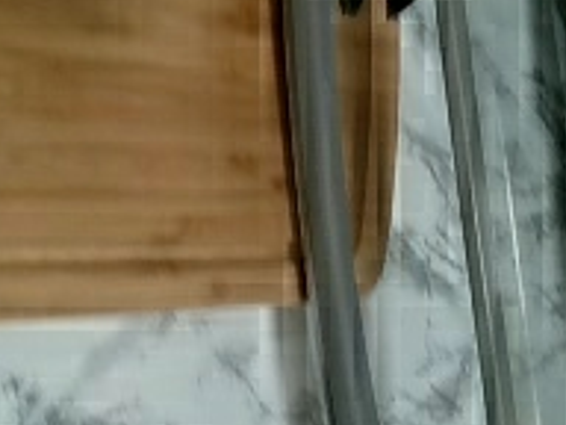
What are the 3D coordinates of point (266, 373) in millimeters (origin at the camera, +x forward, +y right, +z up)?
(341, -6, -59)

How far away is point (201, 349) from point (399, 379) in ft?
0.331

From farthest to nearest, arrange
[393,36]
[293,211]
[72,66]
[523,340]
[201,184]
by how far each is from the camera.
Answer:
[523,340] → [393,36] → [293,211] → [201,184] → [72,66]

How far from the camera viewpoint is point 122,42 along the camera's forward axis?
29.2 centimetres

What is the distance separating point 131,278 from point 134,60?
7.1 centimetres

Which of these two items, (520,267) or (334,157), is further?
(520,267)

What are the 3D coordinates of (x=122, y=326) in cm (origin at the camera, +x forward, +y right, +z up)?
(30.4, -5.4, -3.8)

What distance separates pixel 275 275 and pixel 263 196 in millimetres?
28

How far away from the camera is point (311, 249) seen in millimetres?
320

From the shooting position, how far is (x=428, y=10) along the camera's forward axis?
41.4 centimetres

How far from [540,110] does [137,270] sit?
25.3 centimetres

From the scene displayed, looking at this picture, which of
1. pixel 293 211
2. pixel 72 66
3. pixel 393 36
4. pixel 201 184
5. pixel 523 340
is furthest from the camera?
pixel 523 340

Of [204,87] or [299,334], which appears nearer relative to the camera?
[204,87]

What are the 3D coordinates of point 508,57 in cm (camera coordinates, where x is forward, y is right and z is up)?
(44.5, 10.8, 7.5)

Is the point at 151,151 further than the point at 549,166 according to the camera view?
No

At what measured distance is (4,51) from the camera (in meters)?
0.266

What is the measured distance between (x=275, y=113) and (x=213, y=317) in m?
0.077

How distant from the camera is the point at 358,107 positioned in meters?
0.355

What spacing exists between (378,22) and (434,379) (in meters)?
0.153

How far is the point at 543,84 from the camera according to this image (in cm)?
46.0

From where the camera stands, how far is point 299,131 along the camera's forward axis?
1.065ft

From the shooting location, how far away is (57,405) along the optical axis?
28.8cm

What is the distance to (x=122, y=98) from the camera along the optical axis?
0.290m
